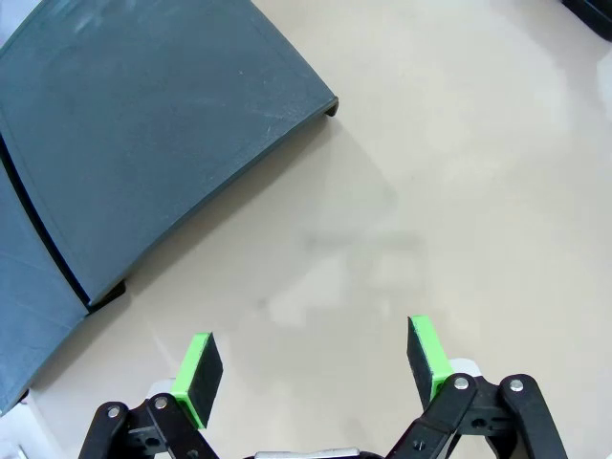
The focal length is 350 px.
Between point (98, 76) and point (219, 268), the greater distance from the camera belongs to point (219, 268).
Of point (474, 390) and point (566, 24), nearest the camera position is point (474, 390).
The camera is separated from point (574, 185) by 21.8 cm.
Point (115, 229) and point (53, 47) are 16.0 cm apart.
